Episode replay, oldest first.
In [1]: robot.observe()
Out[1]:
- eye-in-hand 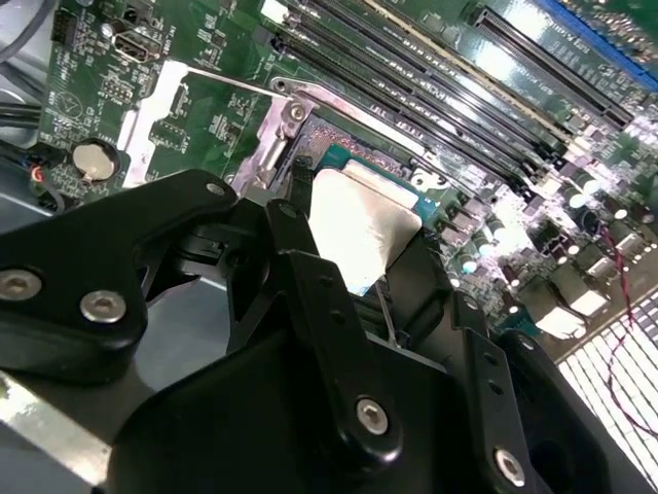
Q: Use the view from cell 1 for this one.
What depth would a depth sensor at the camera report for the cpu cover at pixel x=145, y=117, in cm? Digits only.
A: 14.9
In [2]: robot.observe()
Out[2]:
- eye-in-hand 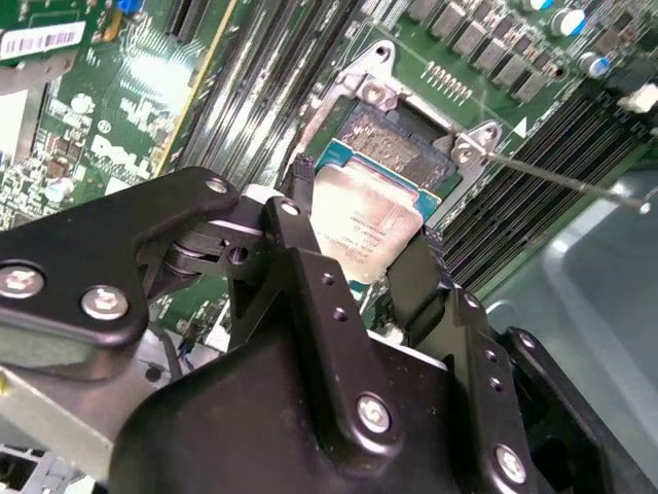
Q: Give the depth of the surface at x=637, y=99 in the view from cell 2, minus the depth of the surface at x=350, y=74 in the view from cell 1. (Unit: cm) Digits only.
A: -3.7
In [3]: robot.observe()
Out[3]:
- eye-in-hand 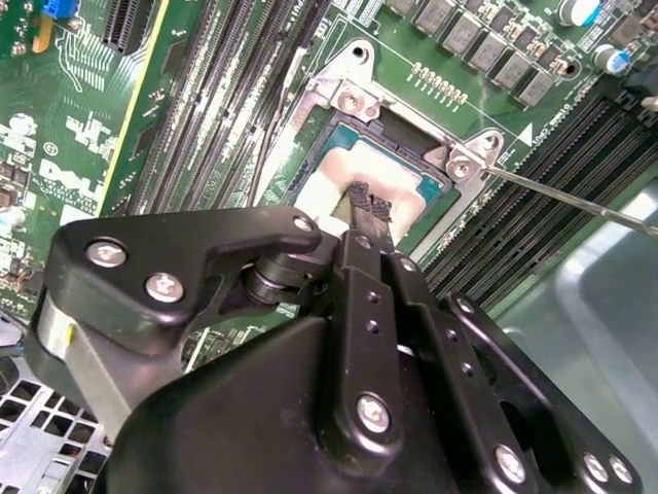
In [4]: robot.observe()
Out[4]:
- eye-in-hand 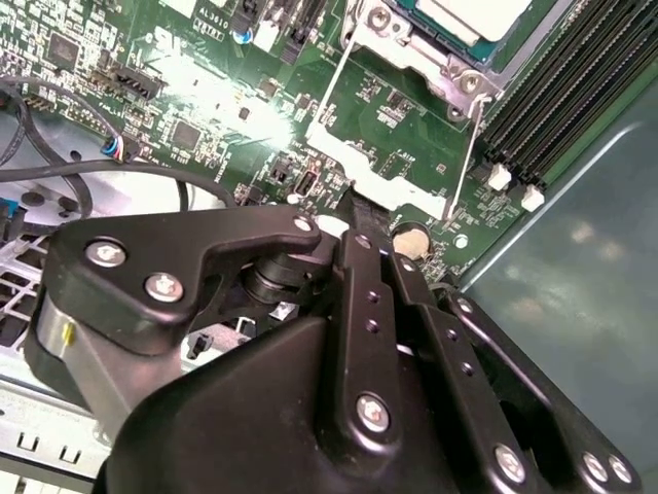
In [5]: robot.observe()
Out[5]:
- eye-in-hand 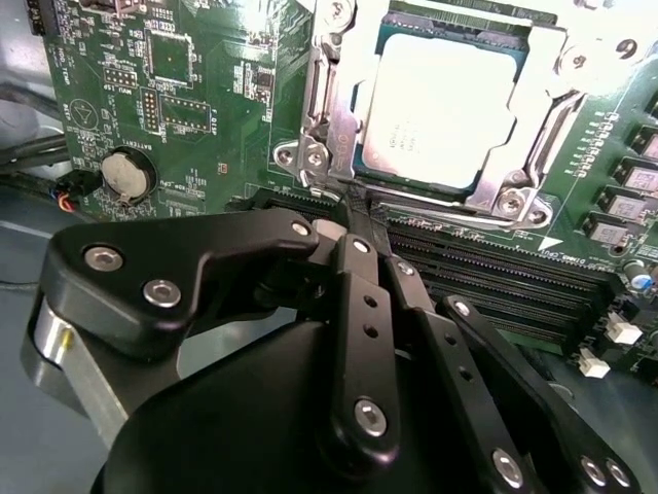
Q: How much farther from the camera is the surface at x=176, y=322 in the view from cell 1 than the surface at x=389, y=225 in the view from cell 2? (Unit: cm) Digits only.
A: 6.6
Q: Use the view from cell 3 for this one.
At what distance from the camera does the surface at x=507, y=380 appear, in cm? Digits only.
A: 10.1
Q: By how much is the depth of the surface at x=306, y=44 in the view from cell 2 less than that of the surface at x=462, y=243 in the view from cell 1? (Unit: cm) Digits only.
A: 8.3
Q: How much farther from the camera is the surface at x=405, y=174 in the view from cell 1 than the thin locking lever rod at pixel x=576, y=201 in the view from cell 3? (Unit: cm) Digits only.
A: 9.8
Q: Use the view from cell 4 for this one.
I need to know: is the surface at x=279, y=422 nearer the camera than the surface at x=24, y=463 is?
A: Yep
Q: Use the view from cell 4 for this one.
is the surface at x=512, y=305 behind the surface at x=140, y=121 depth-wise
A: Yep
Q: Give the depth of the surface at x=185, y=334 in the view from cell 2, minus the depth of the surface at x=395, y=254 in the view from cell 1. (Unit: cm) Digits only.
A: 8.6
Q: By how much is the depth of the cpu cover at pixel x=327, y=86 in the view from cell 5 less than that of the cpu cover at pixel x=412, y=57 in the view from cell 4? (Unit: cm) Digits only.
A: 3.3
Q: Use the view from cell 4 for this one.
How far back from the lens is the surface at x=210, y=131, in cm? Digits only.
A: 18.8
